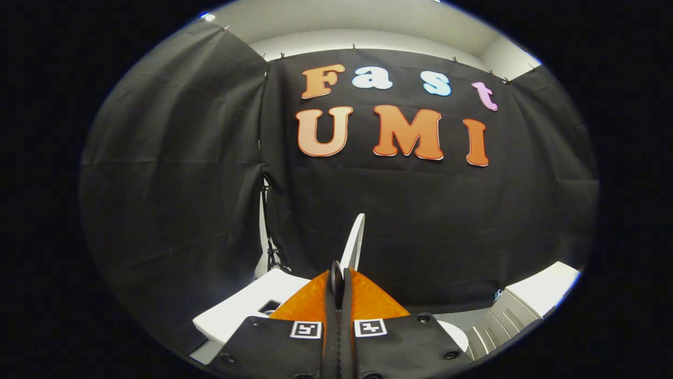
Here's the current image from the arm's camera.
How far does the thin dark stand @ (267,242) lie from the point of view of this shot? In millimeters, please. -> 1119 millimeters
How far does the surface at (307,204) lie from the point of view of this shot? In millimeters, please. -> 1069 millimeters
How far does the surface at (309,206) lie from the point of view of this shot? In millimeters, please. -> 1066 millimeters
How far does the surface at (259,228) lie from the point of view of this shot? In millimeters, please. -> 1049 millimeters
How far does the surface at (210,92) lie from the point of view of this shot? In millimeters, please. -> 607 millimeters
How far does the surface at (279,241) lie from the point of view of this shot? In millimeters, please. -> 1169 millimeters
